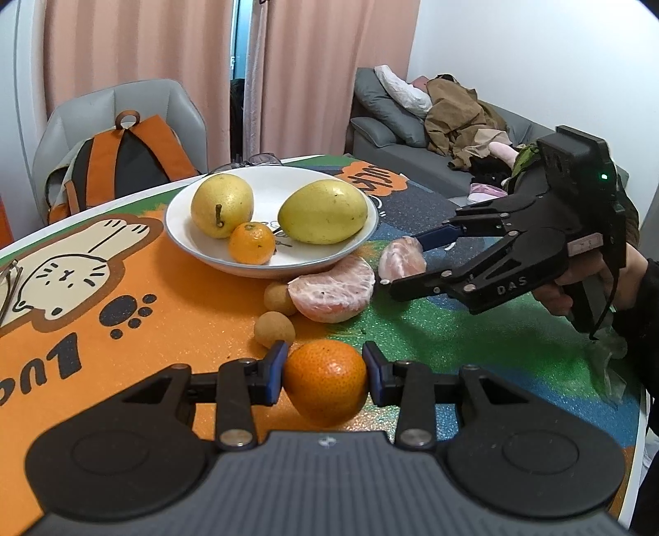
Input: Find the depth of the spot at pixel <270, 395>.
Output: approximately 10.1 cm
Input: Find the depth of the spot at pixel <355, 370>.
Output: approximately 11.7 cm
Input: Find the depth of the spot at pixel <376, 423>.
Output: approximately 16.8 cm
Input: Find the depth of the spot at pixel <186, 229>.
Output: approximately 25.5 cm
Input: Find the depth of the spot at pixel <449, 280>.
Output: approximately 19.4 cm
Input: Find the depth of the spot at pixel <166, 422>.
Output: approximately 5.8 cm
